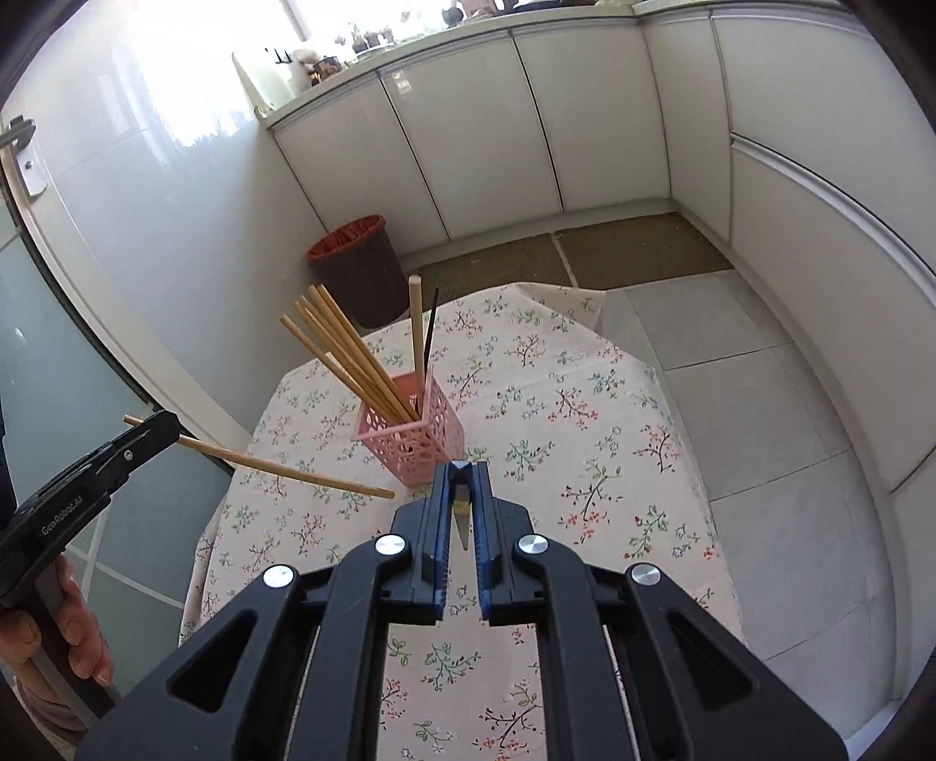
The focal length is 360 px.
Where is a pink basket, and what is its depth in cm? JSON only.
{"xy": [410, 450], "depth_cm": 33.7}
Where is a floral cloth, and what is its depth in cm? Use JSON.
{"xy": [570, 421], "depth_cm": 37.2}
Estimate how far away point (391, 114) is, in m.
0.834
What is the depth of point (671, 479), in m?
0.288
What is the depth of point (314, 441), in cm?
48.6
